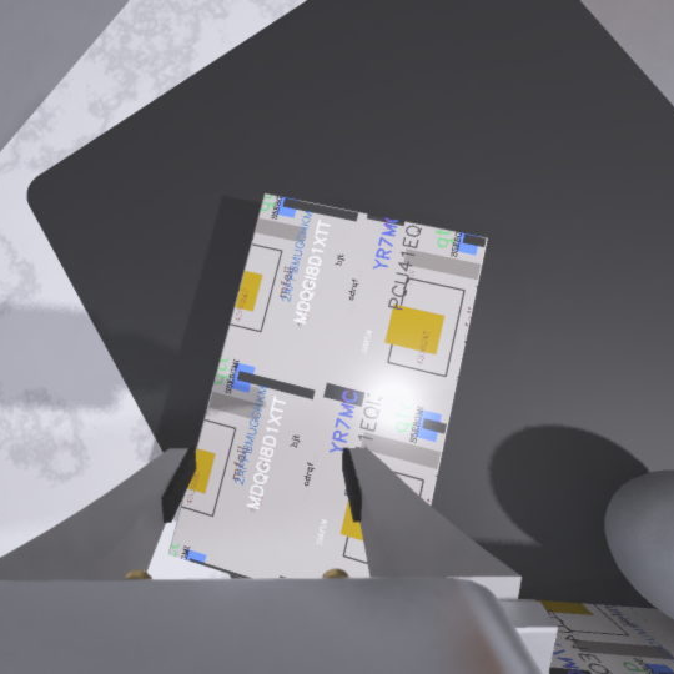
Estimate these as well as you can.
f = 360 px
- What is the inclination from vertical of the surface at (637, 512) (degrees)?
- Approx. 7°.
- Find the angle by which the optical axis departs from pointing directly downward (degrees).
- Approx. 6°.
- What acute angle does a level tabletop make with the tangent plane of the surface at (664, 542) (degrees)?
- Approx. 63°.
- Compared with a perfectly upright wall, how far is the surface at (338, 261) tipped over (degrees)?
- Approx. 90°.
